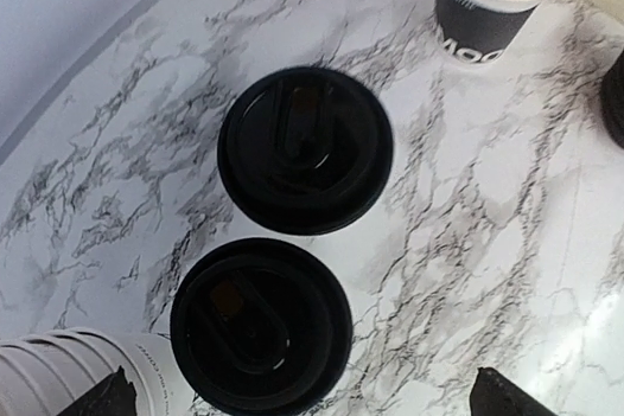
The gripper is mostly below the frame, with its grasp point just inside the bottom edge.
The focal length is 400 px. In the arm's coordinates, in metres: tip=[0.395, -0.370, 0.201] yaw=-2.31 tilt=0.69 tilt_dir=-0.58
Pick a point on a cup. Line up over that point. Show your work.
Cup: at (478, 23)
Where the gripper would land: (324, 355)
Error right in the image ≈ 0.110 m
Error up in the image ≈ 0.199 m
Image right, in the arm's axes = (cos(yaw), sin(yaw)) = (cos(-2.31), sin(-2.31)) = (-0.674, -0.739)
Image up, in the arm's axes = (-sin(yaw), cos(yaw)) = (0.739, -0.674)
Move = error right · image right + error up · image up = 0.110 · (-0.674, -0.739) + 0.199 · (0.739, -0.674) = (0.073, -0.215) m
Target = tip + move = (0.395, -0.370) + (0.073, -0.215) = (0.468, -0.585) m
Distance to move = √(0.073² + (-0.215)²) = 0.227 m
Already lined up (within 0.02 m)? 0.227 ≥ 0.02, so no
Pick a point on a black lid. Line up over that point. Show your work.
Black lid: at (305, 154)
Where the gripper would land: (324, 355)
Error right in the image ≈ -0.006 m
Error up in the image ≈ 0.092 m
Image right, in the arm's axes = (cos(yaw), sin(yaw)) = (cos(-2.31), sin(-2.31)) = (-0.674, -0.739)
Image up, in the arm's axes = (-sin(yaw), cos(yaw)) = (0.739, -0.674)
Move = error right · image right + error up · image up = -0.006 · (-0.674, -0.739) + 0.092 · (0.739, -0.674) = (0.072, -0.058) m
Target = tip + move = (0.395, -0.370) + (0.072, -0.058) = (0.467, -0.428) m
Distance to move = √(0.072² + (-0.058)²) = 0.092 m
Already lined up (within 0.02 m)? 0.092 ≥ 0.02, so no
